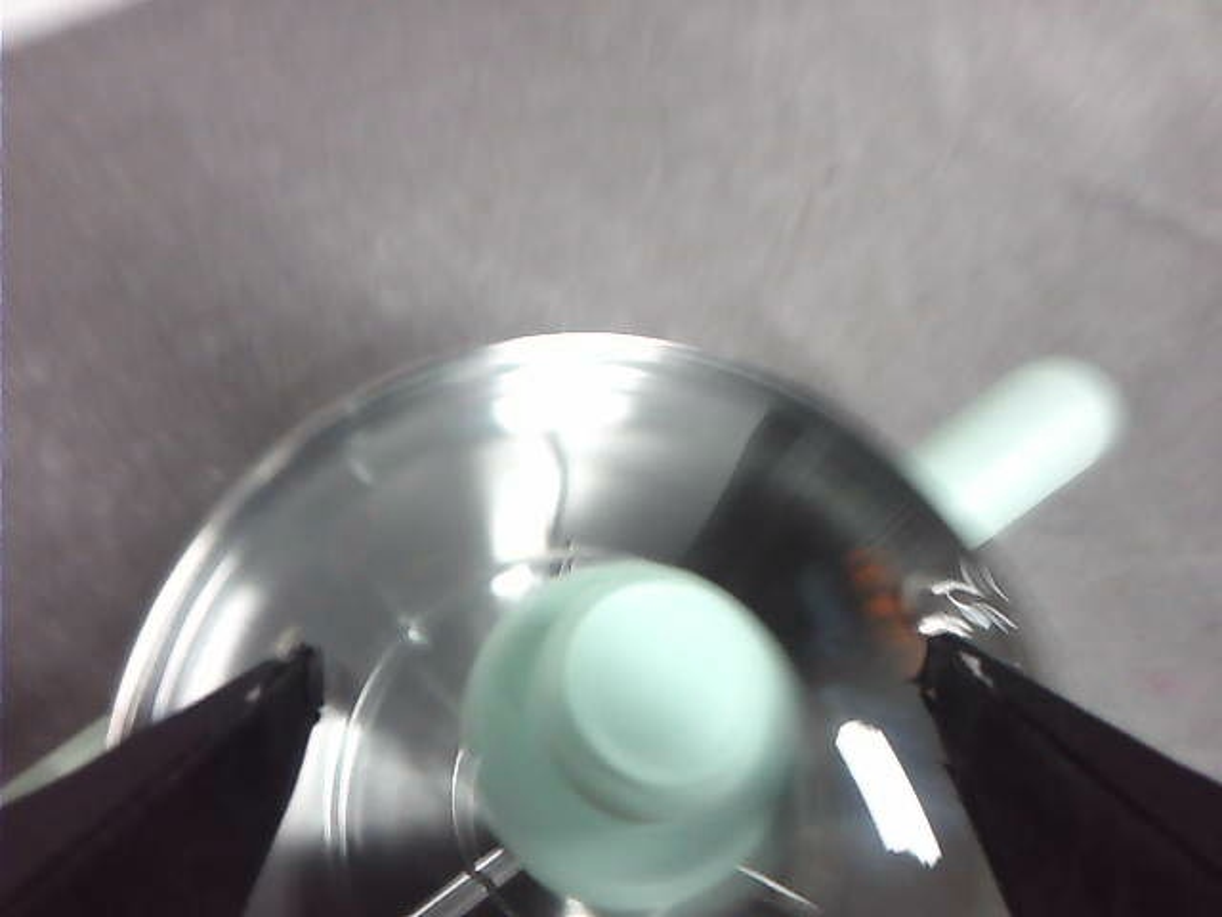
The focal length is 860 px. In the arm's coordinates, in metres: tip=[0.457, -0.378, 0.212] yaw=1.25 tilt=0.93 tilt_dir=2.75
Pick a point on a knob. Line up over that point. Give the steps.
Knob: at (632, 736)
Where the gripper would land: (632, 668)
Gap right in the image ≈ -0.001 m
Gap up in the image ≈ -0.013 m
Image right, in the arm's axes = (cos(yaw), sin(yaw)) = (cos(1.25), sin(1.25)) = (0.315, 0.949)
Image up, in the arm's axes = (-sin(yaw), cos(yaw)) = (-0.949, 0.315)
Move = gap right × image right + gap up × image up = -0.001 × (0.315, 0.949) + (-0.013) × (-0.949, 0.315) = (0.012, -0.005) m
Goal = tip + move = (0.457, -0.378) + (0.012, -0.005) = (0.469, -0.383) m
Distance to move = √(0.012² + (-0.005)²) = 0.013 m
Already lined up (within 0.02 m)? 0.013 < 0.02, so yes
